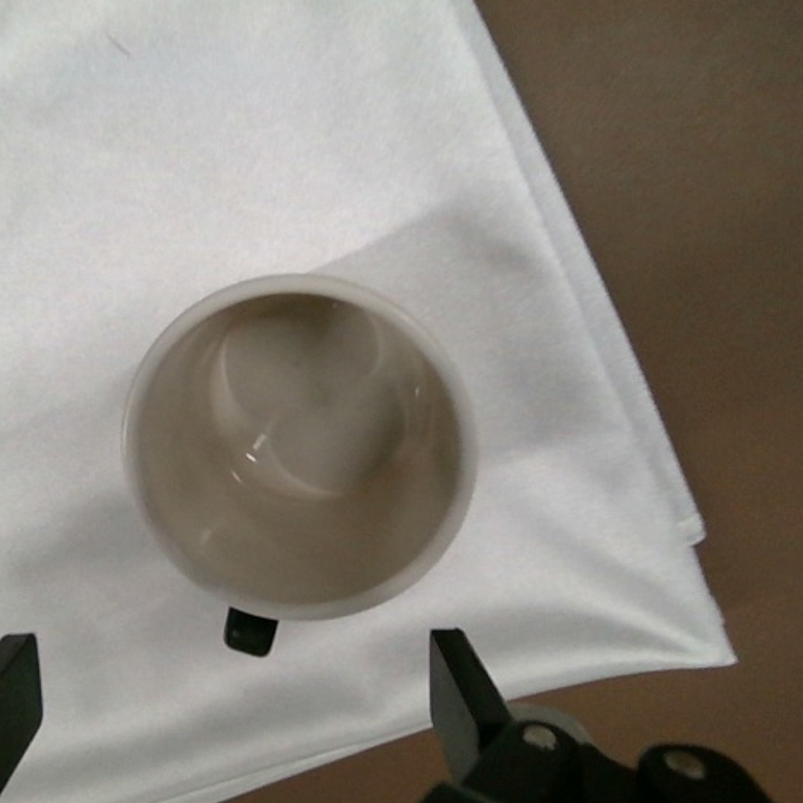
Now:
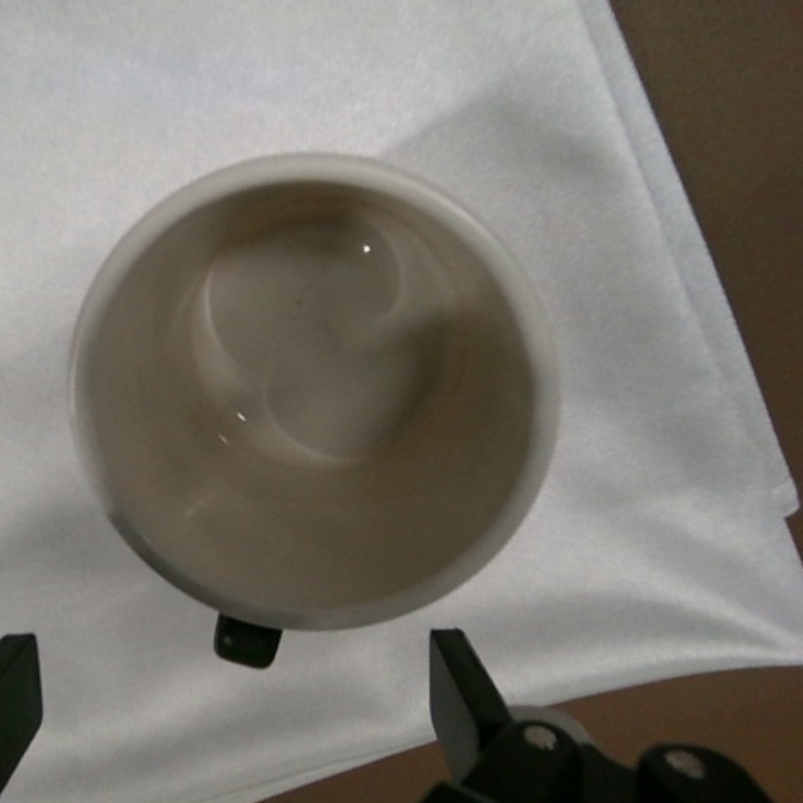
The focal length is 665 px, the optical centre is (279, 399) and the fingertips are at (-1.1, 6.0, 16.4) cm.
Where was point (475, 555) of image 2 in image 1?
[418, 565]
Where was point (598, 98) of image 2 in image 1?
[527, 214]
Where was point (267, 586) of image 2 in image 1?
[267, 585]
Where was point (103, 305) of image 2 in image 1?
[151, 373]
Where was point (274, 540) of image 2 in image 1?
[273, 553]
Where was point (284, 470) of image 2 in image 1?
[283, 500]
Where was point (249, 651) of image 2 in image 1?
[251, 642]
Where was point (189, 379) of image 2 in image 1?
[208, 426]
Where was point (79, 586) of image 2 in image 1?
[110, 596]
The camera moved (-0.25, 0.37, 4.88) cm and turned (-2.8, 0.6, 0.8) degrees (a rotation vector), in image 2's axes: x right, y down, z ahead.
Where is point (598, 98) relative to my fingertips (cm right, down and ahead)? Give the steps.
Same point in image 1: (527, 214)
Lens distortion: small
With the camera's turn undone = (527, 214) rotated by (2.8, -0.6, -0.8) degrees = (520, 176)
Disparity in x = 520 - 598 = -78 px
Pixels from centre = 520 - 279 = 241 px
Depth = (focal length * move right - pixels from centre * move ahead) / disparity = (665 * (-0.25) - 241 * 4.88) / (-78) = (-166.25 - 1176.08) / (-78) = -1342.33 / (-78) = 17.2 cm
Right of the camera = (x - centre x) * depth / focal length = (598 - 279) * 17.2 / 665 = 8.3 cm
Down from the camera = (y - centre y) * depth / focal length = (98 - 399) * 17.2 / 665 = -7.8 cm
Offset = (right, down, depth) - fingertips = (8.3, -7.8, 17.2) - (-1.1, 6.0, 16.4) = (9.4, -13.8, 0.8) cm
Between the fingers? no
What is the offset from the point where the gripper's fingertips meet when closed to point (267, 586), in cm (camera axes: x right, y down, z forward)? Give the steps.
Same point in image 1: (267, 585)
Lens distortion: small
With the camera's turn undone = (267, 585) rotated by (2.8, -0.6, -0.8) degrees = (263, 551)
Disparity in y = 551 - 586 = -35 px
Pixels from centre = 551 - 399 = 152 px
Depth = (focal length * move down - pixels from centre * move ahead) / disparity = (665 * 0.37 - 152 * 4.88) / (-35) = (246.05 - 741.76) / (-35) = -495.71 / (-35) = 14.2 cm
Right of the camera = (x - centre x) * depth / focal length = (267 - 279) * 14.2 / 665 = -0.3 cm
Down from the camera = (y - centre y) * depth / focal length = (586 - 399) * 14.2 / 665 = 4.0 cm
Offset = (right, down, depth) - fingertips = (-0.3, 4.0, 14.2) - (-1.1, 6.0, 16.4) = (0.8, -2.0, -2.2) cm
Between the fingers? no
